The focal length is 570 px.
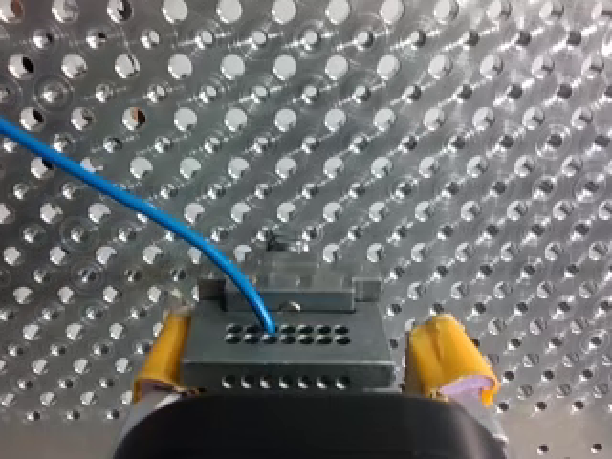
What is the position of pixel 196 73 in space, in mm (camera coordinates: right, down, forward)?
(-42, -60, 223)

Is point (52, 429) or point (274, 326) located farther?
point (52, 429)

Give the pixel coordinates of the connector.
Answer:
[287,349]

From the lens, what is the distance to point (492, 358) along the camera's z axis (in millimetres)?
289

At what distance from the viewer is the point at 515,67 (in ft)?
0.746

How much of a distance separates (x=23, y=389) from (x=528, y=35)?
0.278m

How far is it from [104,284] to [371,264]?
12.2 cm

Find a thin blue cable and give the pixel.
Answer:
(90, 176)

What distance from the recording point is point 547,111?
0.235 m

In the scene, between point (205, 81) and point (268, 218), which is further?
point (268, 218)

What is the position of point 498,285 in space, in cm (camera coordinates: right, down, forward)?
(9.1, 2.7, 27.2)

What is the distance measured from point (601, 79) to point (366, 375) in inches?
7.03

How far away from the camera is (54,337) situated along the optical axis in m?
0.272

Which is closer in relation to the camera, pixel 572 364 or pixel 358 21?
pixel 358 21

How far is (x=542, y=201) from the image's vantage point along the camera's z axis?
0.826 ft

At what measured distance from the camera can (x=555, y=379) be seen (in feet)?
0.960

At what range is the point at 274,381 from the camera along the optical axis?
0.378ft

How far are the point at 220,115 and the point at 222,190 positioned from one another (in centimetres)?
3.2

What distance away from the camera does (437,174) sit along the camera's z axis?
245 mm
